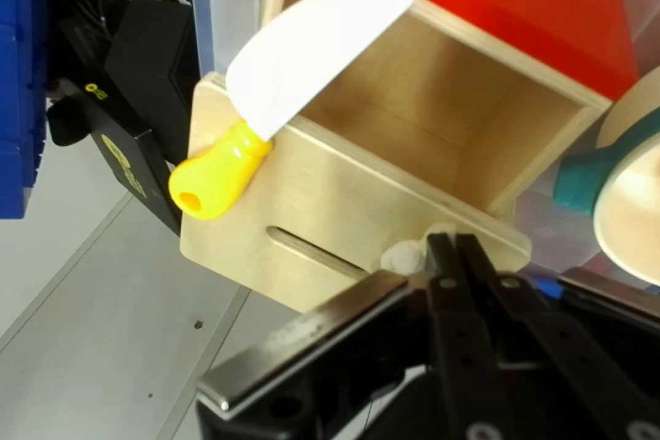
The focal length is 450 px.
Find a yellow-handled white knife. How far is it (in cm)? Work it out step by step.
Position in the image: (305, 66)
Edges: (239, 52), (302, 108)
Size in the image = √((302 − 239)² + (108 − 52)²) = 84 px
Actual size ≈ 2.7 cm
Distance = focal length × actual size / size in the image = 450 × 2.7 / 84 = 14.5 cm
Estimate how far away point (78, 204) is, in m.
1.176
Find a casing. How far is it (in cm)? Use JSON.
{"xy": [335, 197], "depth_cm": 19.1}
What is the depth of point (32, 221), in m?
1.034
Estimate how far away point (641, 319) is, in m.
0.110
